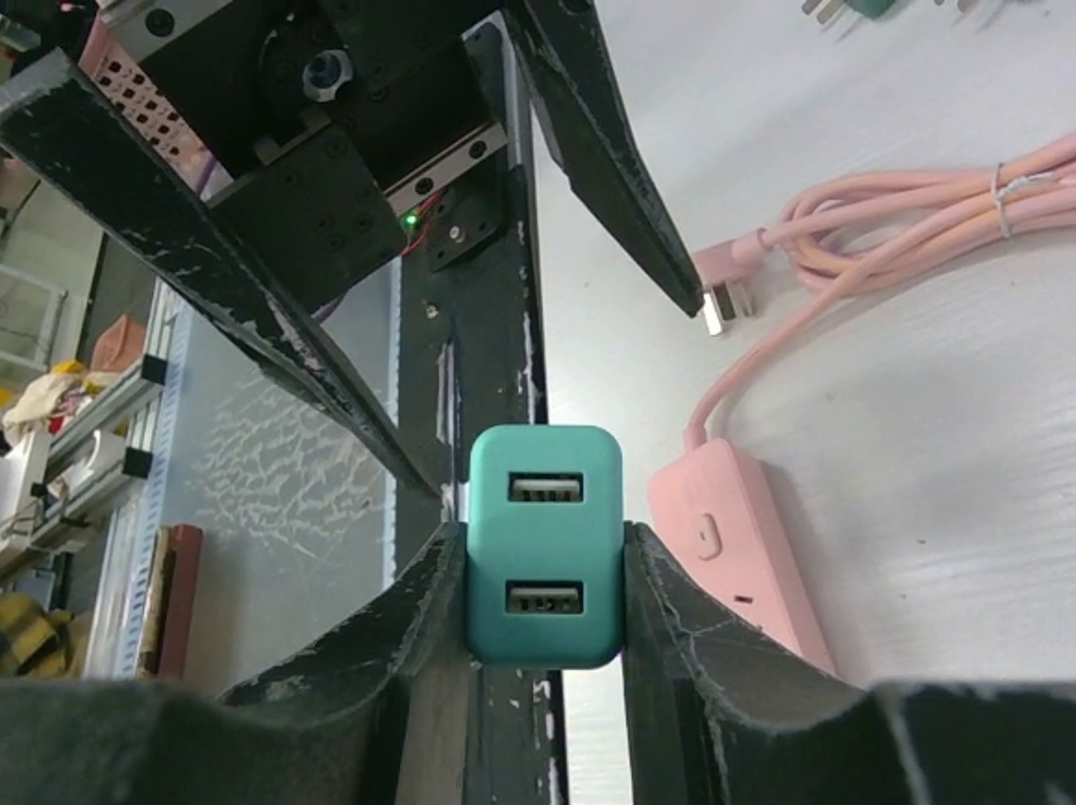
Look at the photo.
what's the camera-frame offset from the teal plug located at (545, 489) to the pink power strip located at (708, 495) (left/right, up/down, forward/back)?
right by 6.2 centimeters, then down by 1.2 centimeters, then forward by 18.7 centimeters
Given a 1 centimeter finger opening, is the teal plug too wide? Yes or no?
yes
